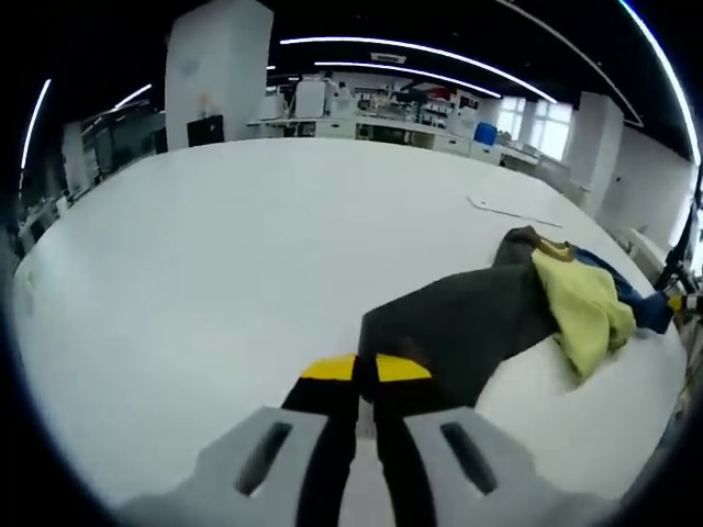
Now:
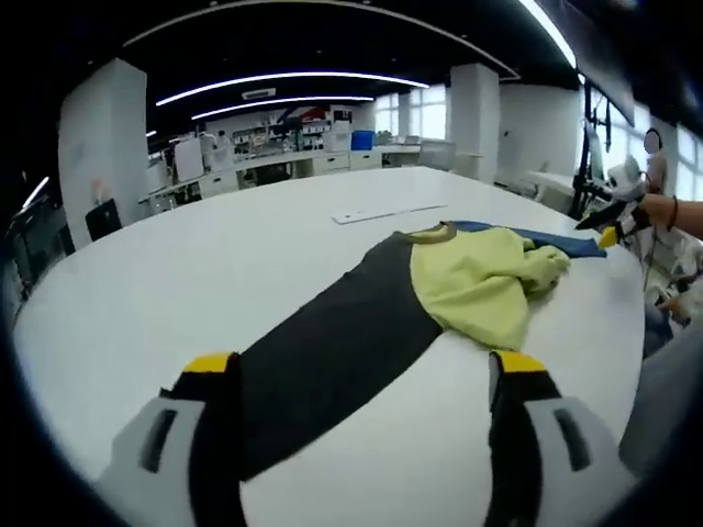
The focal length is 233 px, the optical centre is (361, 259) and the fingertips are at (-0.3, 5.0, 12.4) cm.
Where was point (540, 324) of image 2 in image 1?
[604, 374]
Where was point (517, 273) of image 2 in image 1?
[610, 314]
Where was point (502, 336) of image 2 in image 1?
[584, 357]
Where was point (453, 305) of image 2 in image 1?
[563, 319]
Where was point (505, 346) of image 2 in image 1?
[581, 369]
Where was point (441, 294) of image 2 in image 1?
[556, 306]
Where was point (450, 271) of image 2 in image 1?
[564, 290]
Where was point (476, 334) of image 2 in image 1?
[568, 349]
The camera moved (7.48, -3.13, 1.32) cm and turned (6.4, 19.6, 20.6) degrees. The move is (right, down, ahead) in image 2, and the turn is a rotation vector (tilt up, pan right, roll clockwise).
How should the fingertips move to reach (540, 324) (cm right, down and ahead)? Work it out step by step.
In image 1: (604, 374)
Lens distortion: too large to triangulate
Depth by eye ≈ 20.7 cm
Right of the camera ≈ 21.3 cm
Down from the camera ≈ 7.8 cm
From the fingertips = (right, down, depth) - fingertips = (21.3, 7.8, 20.7) - (-0.3, 5.0, 12.4) = (21.6, 2.8, 8.3) cm
Between the fingers? no
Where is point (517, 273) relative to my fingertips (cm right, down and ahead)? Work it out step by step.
In image 1: (610, 314)
Lens distortion: too large to triangulate
Depth by eye ≈ 22.9 cm
Right of the camera ≈ 18.5 cm
Down from the camera ≈ 1.7 cm
From the fingertips = (right, down, depth) - fingertips = (18.5, 1.7, 22.9) - (-0.3, 5.0, 12.4) = (18.8, -3.3, 10.5) cm
Between the fingers? no
